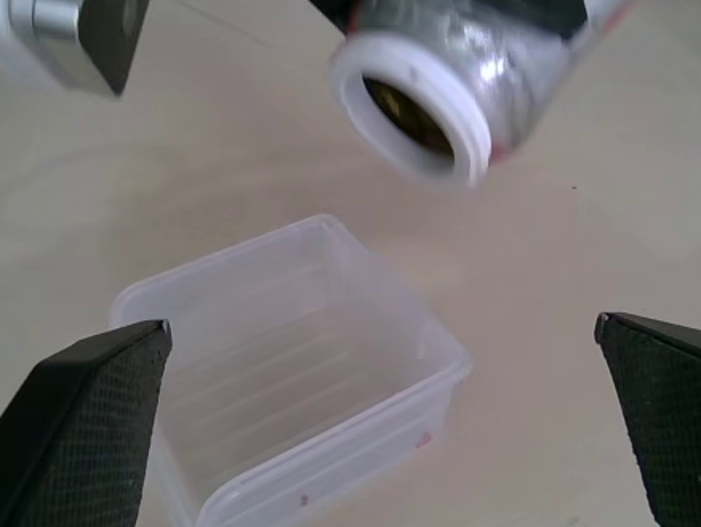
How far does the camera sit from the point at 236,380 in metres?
0.258

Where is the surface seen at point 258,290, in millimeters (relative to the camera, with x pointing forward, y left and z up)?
(274, 40, -12)

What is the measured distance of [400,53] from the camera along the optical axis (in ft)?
0.459

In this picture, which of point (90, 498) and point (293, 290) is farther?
point (293, 290)

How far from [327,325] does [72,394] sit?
0.213 metres

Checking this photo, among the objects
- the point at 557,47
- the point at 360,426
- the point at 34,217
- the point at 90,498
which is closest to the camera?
the point at 90,498

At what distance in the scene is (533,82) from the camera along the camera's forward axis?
147 mm

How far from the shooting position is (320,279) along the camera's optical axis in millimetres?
291

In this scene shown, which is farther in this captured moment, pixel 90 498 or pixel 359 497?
pixel 359 497

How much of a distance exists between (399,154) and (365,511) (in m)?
0.120

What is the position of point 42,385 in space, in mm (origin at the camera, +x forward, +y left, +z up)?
(70, 35, -14)

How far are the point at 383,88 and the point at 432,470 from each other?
13.6 centimetres

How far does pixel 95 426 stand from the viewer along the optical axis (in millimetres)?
71

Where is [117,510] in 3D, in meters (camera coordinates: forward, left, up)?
(0.077, 0.029, -0.031)

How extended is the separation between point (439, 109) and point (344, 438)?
4.11 inches

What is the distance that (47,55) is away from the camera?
0.134 m

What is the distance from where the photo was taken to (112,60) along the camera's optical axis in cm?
14.7

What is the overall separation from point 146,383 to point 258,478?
98mm

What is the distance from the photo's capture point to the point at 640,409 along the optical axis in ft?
0.299

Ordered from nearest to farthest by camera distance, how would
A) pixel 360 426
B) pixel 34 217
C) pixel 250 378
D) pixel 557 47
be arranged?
1. pixel 557 47
2. pixel 360 426
3. pixel 250 378
4. pixel 34 217

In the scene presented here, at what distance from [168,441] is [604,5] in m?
0.198

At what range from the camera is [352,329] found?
10.96 inches

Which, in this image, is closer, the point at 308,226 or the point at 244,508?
the point at 244,508
